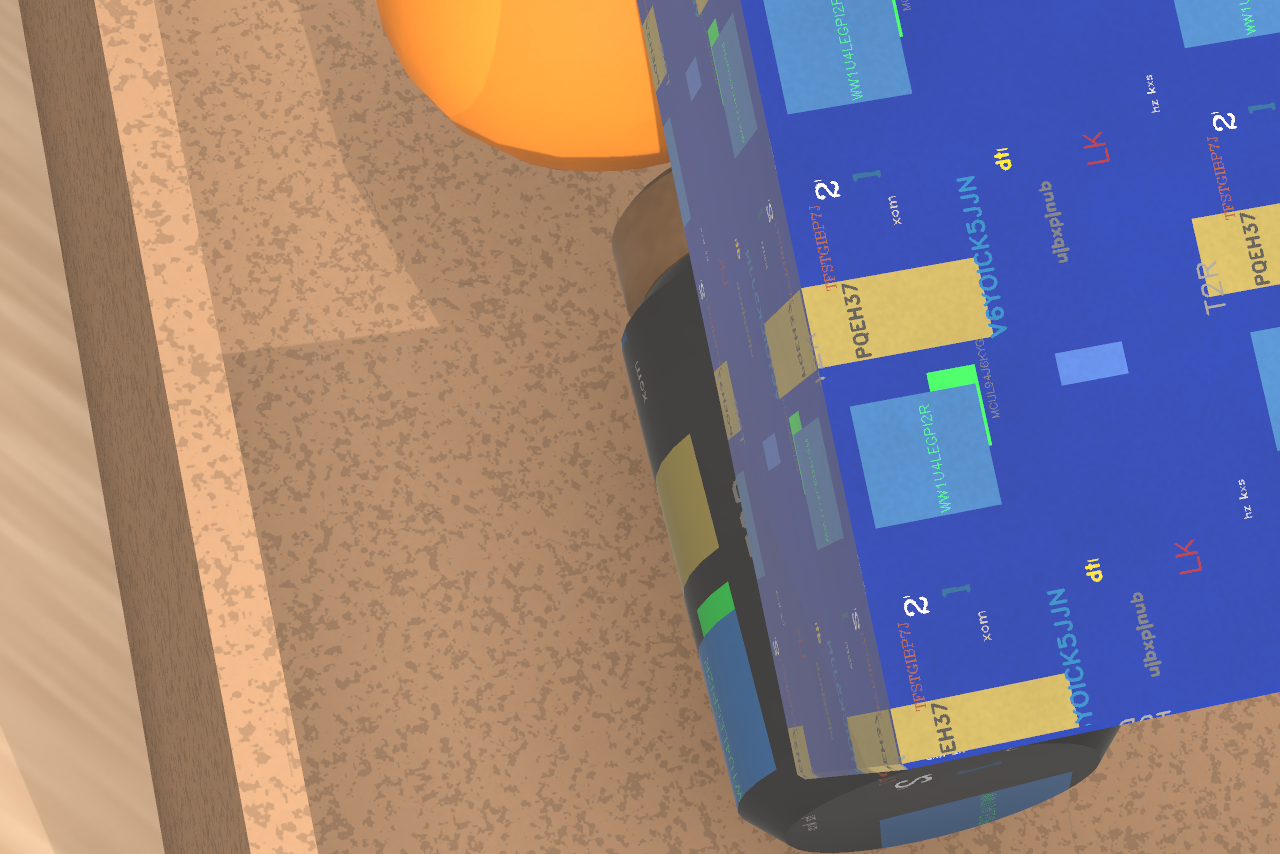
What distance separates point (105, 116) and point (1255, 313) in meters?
0.148

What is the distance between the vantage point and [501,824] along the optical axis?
0.445 meters

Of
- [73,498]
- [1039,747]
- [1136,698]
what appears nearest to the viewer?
[1136,698]

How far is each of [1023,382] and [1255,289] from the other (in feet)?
0.104

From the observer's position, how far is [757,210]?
1.149 ft

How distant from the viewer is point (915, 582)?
0.332 m

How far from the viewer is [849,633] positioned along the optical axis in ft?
1.124

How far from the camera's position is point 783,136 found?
337mm

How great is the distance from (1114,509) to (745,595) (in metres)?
0.094

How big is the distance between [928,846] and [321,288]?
5.43 inches

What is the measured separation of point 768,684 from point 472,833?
0.197 ft

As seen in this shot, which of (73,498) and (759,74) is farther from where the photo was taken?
(73,498)

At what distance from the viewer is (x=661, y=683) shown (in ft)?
1.510

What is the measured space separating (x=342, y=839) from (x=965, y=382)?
0.496ft

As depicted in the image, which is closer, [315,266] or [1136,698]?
[1136,698]

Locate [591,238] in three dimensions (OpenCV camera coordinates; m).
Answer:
(-0.008, -0.033, 0.492)

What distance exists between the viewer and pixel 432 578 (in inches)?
18.13

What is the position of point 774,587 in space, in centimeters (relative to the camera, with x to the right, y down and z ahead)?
(1.8, 2.2, 38.1)

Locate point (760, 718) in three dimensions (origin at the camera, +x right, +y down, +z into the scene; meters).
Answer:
(0.018, 0.043, 0.415)

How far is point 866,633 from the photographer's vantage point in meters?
0.334

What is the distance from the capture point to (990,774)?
1.377 ft

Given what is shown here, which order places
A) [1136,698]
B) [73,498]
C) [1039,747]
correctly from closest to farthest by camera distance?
1. [1136,698]
2. [1039,747]
3. [73,498]
